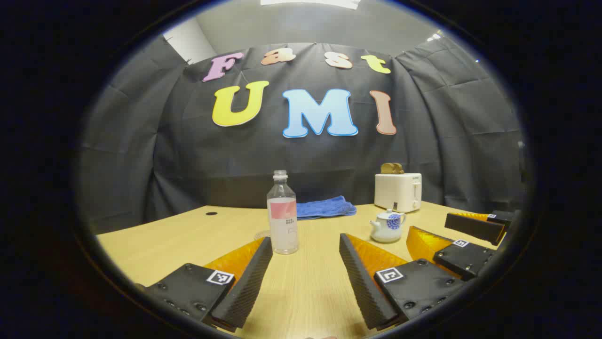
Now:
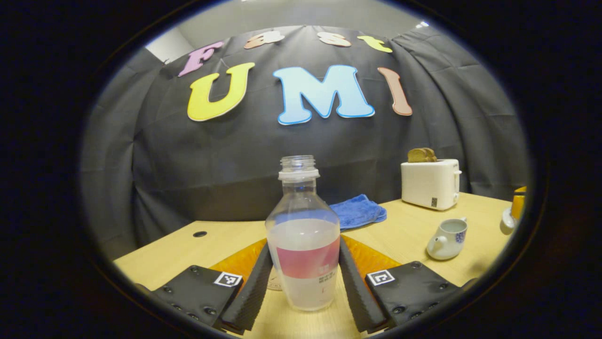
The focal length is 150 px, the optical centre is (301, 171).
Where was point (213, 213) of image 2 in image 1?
[223, 200]
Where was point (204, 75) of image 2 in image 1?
[227, 86]
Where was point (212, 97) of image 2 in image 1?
[233, 108]
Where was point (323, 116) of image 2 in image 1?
[316, 133]
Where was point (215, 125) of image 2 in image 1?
[234, 131]
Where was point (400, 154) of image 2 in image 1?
[378, 166]
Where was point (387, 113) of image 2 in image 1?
[372, 132]
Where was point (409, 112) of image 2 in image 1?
[392, 131]
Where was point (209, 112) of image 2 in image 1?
[230, 120]
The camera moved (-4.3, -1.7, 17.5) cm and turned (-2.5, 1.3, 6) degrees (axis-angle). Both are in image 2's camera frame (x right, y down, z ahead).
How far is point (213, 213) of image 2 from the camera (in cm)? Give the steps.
Same point in image 1: (223, 200)
Lens distortion: too large to triangulate
Depth by eye ≈ 52.8 cm
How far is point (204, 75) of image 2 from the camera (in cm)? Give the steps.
Same point in image 1: (227, 86)
Lens distortion: too large to triangulate
Depth by eye ≈ 48.1 cm
